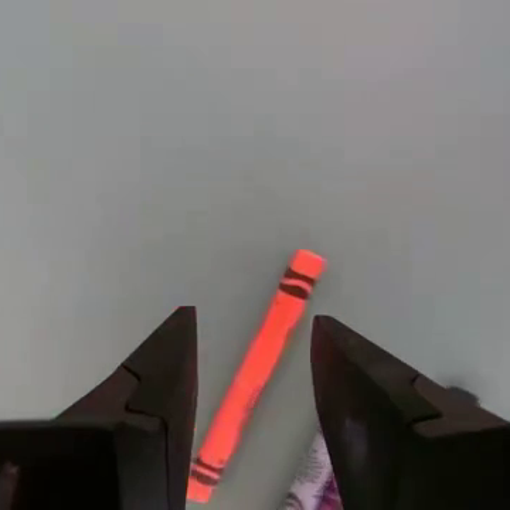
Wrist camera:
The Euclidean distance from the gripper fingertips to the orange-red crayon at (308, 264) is 2.8 centimeters.
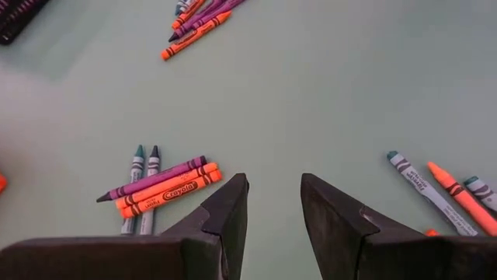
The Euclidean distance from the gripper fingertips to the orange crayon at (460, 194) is 14.4 centimeters.
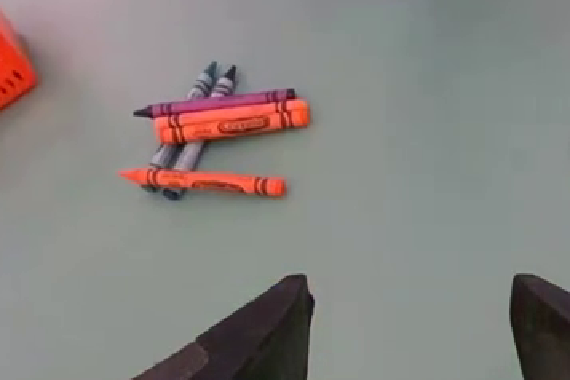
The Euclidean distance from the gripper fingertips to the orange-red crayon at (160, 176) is 20.8 centimeters.
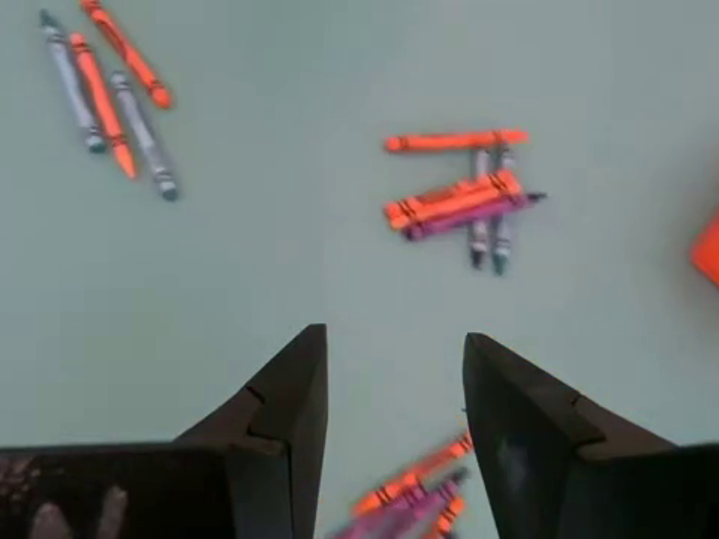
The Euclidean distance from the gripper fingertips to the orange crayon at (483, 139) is 24.0 centimeters.
